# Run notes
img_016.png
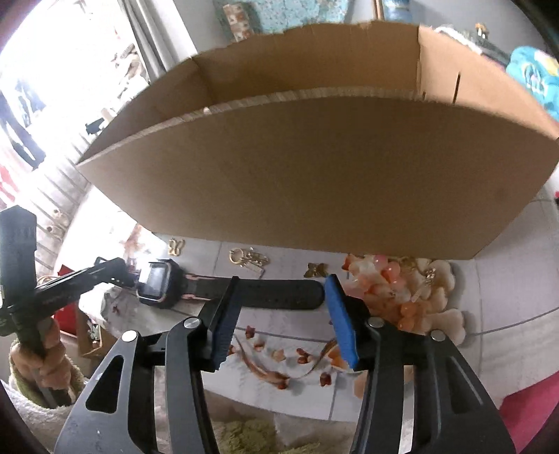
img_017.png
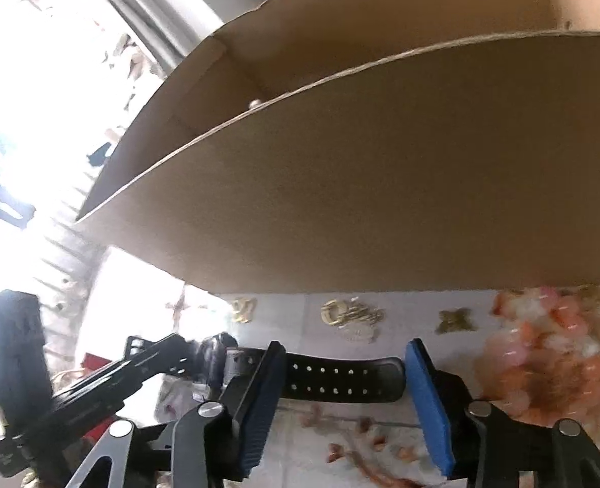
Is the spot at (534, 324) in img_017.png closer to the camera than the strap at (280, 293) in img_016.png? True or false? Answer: true
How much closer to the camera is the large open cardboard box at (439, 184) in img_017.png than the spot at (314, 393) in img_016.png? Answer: 1.5 in
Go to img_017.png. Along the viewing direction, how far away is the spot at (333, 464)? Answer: 5.0 in
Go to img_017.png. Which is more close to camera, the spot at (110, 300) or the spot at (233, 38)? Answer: the spot at (233, 38)
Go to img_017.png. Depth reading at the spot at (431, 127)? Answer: 2.5 in
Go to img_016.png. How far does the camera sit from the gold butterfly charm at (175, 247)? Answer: 8.4 in
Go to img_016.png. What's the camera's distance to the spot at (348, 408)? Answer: 4.2 in
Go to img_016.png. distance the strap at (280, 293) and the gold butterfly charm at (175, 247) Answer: 5.2 in
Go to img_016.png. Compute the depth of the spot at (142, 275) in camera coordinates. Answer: 7.7 in
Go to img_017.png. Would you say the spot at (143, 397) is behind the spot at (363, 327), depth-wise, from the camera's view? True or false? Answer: true
